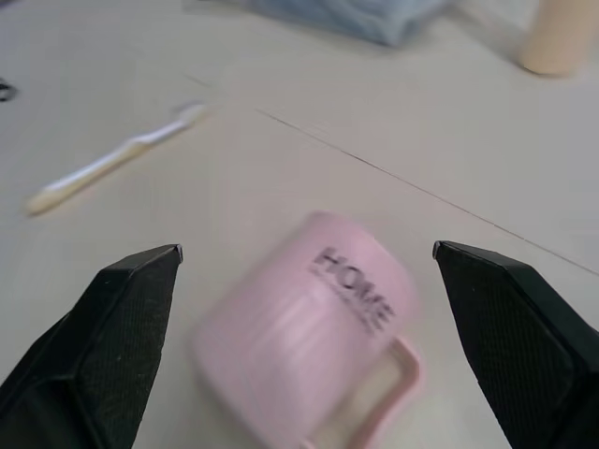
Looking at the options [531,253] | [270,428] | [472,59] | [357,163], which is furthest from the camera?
[472,59]

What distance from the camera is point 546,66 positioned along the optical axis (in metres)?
0.37

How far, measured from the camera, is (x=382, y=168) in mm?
308

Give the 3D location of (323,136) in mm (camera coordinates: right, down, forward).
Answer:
(28, -80, 341)

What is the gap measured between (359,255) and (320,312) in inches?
1.31

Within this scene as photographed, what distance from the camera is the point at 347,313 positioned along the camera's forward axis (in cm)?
16.5

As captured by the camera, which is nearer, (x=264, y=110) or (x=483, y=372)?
(x=483, y=372)

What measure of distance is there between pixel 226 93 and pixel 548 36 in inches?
12.73

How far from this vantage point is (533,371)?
0.06 metres

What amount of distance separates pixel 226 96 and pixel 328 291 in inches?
11.59

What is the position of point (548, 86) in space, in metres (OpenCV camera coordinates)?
(0.249, -0.133, 0.355)

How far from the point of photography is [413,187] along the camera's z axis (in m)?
0.29

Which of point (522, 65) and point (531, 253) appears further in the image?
point (522, 65)

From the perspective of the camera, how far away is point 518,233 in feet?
0.84

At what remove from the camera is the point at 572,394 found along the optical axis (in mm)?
57

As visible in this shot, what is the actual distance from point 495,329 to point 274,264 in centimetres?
12.6

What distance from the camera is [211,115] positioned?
0.37 m

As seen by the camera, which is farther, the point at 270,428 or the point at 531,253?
the point at 531,253

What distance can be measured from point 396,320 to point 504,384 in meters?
0.11

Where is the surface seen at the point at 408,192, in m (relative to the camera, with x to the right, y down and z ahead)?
(0.090, -0.024, 0.288)

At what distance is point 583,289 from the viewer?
0.740ft

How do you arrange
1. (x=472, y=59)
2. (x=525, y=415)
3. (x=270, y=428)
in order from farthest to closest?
(x=472, y=59)
(x=270, y=428)
(x=525, y=415)

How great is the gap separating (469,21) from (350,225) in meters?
0.39
